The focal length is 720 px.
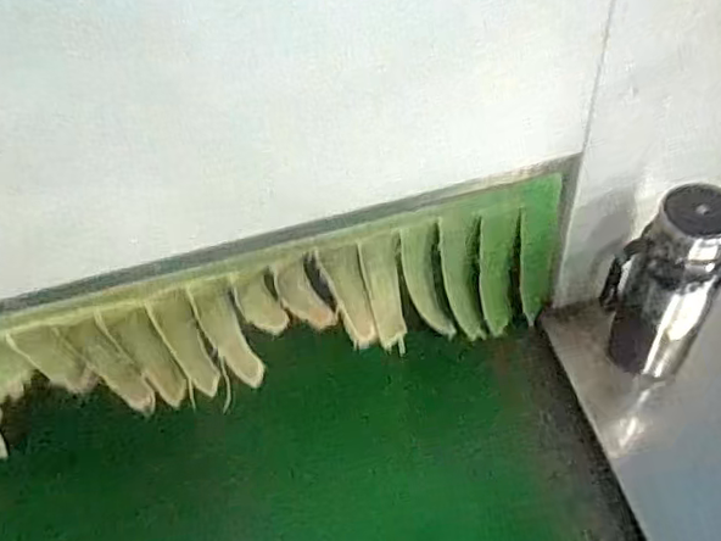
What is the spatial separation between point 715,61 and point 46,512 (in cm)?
79.1

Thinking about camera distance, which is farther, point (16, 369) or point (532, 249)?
point (532, 249)

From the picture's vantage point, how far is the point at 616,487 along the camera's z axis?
0.734 metres

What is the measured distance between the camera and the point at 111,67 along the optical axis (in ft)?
1.625

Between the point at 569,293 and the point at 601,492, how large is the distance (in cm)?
22.0

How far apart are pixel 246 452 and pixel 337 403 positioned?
0.124 metres

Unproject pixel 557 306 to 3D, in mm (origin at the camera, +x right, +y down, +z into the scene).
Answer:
(230, 42, 837)

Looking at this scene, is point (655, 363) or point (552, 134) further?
point (655, 363)

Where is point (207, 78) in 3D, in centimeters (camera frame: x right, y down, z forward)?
(-11.1, -14.0, 52.0)

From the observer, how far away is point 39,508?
2.548ft

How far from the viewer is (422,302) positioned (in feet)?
2.624

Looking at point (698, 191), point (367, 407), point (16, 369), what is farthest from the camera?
point (367, 407)

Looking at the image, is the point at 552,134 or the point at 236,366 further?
the point at 236,366

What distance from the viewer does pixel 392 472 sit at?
2.641ft

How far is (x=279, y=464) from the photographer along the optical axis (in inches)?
31.26

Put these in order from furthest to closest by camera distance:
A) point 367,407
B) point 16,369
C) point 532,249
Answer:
point 367,407
point 532,249
point 16,369

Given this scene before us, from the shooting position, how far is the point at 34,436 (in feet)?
2.626

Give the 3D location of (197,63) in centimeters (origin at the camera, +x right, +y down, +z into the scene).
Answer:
(-11.6, -14.8, 51.1)

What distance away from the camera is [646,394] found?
31.09 inches

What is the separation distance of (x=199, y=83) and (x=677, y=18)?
0.376 m

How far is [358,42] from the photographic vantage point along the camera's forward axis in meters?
0.519

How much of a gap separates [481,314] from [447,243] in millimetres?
128

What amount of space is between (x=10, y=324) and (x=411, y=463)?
1.432ft
